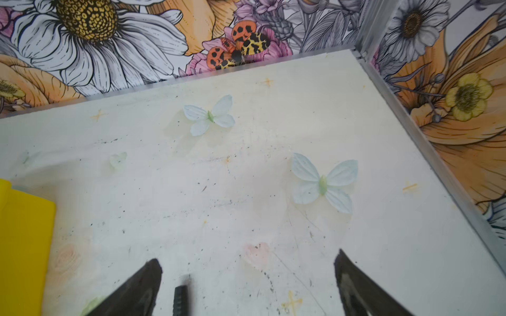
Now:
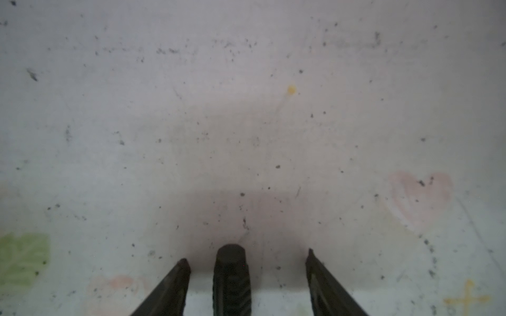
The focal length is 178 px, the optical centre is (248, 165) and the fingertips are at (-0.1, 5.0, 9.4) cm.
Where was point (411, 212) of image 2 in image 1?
[255, 260]
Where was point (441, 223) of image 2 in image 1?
[268, 263]
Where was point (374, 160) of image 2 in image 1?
[236, 241]
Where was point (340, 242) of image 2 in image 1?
[229, 279]
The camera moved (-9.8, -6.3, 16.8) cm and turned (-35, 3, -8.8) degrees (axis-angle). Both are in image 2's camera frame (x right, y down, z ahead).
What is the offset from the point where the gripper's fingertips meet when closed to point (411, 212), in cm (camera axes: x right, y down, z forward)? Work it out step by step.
In image 1: (255, 260)
Lens distortion: small
With the camera's turn undone = (255, 260) rotated by (35, -3, 8.8) degrees = (240, 143)
Parallax in x = 240 - 411 = -171 px
Pixels from centre = 240 - 248 = -8 px
Depth = (focal length * move right - pixels from centre * move ahead) / parallax = (178 * (-9.8) - (-8) * 16.8) / (-171) = (-1744.4 - (-134.4)) / (-171) = -1610 / (-171) = 9.4 cm
Right of the camera: about 8.7 cm
Down from the camera: about 2.3 cm
Offset = (right, down, depth) - fingertips = (8.7, 2.3, 9.4) - (-0.1, 5.0, 9.4) = (8.8, -2.7, 0.0) cm
Between the fingers? no
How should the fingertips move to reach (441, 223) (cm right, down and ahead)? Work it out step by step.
In image 1: (268, 263)
Lens distortion: small
With the camera's turn undone = (268, 263) rotated by (35, -3, 8.8) degrees = (251, 147)
Parallax in x = 251 - 441 = -190 px
Pixels from centre = 251 - 248 = 3 px
Depth = (focal length * move right - pixels from centre * move ahead) / parallax = (178 * (-9.8) - 3 * 16.8) / (-190) = (-1744.4 - 50.4) / (-190) = -1794.8 / (-190) = 9.4 cm
Right of the camera: about 10.3 cm
Down from the camera: about 2.8 cm
Offset = (right, down, depth) - fingertips = (10.3, 2.8, 9.4) - (-0.1, 5.0, 9.4) = (10.4, -2.2, 0.0) cm
Between the fingers? no
